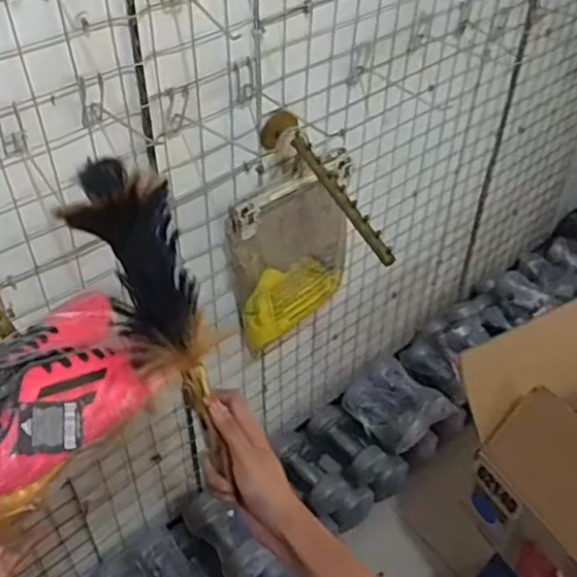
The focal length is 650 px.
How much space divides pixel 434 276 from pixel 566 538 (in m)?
0.905

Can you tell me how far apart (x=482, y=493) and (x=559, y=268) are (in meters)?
1.105

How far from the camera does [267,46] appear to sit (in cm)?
90.5

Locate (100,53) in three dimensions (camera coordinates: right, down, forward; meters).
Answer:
(-0.221, -0.277, 0.731)

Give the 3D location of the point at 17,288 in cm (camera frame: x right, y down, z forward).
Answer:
(-36.1, 0.0, 84.4)

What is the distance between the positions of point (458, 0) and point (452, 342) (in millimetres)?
911

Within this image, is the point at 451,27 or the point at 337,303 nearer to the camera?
the point at 451,27

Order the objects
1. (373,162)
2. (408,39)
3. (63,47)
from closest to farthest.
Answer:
(63,47)
(408,39)
(373,162)

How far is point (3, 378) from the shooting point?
0.529m

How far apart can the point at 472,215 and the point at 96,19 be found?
1184 millimetres

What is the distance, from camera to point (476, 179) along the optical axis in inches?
62.47

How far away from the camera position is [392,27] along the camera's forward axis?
1065mm

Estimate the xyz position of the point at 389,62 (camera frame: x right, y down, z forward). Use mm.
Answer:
(176, -393, 1108)

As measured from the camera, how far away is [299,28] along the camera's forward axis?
0.927 metres

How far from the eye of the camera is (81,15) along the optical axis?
690 mm

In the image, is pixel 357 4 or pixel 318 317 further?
pixel 318 317

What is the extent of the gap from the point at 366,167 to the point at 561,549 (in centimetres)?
69.4

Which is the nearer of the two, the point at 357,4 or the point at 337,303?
the point at 357,4

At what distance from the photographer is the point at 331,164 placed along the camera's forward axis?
1089mm

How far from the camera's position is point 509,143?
1597 millimetres

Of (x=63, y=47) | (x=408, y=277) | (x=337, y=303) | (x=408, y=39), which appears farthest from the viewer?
(x=408, y=277)

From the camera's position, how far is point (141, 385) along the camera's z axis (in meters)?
0.593

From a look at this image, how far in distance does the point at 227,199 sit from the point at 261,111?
6.07 inches
